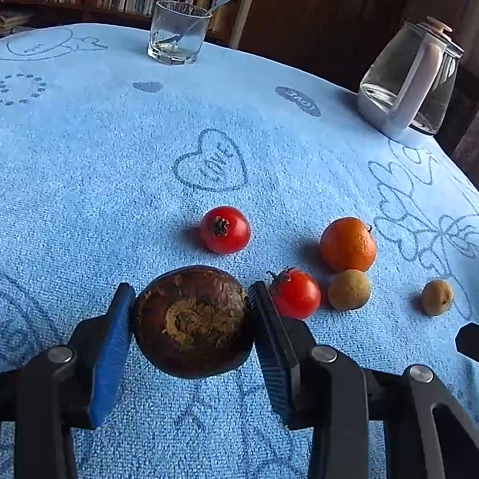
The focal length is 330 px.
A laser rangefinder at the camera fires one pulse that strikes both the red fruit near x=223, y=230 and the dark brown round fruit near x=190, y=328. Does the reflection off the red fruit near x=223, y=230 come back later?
yes
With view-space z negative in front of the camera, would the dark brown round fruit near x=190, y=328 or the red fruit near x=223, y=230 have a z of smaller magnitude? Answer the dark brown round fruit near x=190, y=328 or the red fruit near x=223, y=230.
the dark brown round fruit
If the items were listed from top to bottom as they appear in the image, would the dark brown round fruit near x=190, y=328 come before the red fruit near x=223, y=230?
no
